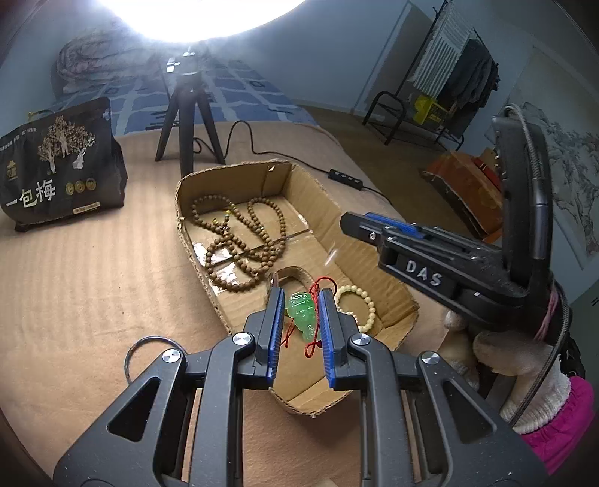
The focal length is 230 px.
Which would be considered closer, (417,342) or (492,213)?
(417,342)

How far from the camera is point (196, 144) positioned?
0.381m

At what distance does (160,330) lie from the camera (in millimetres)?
182

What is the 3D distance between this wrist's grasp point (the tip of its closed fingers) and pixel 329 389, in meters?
0.110

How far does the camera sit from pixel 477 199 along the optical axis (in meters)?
1.194

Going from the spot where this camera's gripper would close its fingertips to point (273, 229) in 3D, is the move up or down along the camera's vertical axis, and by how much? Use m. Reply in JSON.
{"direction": "up", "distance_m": 0.044}

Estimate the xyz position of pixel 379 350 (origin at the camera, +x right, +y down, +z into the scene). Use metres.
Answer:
(0.028, 0.040, 0.071)

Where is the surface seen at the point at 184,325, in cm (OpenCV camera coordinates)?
(-11.4, 8.8, 19.5)

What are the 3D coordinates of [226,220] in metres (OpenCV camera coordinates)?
(-0.087, -0.019, 0.264)

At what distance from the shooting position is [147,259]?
0.727ft

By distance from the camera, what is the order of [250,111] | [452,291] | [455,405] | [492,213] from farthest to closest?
[492,213] > [250,111] > [452,291] > [455,405]

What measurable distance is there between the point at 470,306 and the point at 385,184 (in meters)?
1.287

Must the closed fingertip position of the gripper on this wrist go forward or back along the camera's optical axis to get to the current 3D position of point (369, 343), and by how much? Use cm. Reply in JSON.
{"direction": "back", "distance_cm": 5.6}

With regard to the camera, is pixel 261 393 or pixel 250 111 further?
pixel 250 111

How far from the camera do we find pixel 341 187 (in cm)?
42.5

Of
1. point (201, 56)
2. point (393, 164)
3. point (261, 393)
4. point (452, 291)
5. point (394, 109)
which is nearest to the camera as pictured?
point (452, 291)

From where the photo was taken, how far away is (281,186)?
0.339m

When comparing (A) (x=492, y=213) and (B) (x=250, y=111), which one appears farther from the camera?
(A) (x=492, y=213)

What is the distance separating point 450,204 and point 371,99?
127.5 cm

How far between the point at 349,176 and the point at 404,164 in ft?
4.540

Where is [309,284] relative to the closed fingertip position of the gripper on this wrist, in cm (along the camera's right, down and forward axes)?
(1.0, 1.8, 12.3)

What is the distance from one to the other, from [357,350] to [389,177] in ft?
4.638

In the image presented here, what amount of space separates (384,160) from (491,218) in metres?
0.853

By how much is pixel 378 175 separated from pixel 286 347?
1272mm

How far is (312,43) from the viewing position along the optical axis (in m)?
1.252

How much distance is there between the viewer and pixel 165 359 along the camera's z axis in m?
0.061

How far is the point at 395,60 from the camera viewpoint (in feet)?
5.139
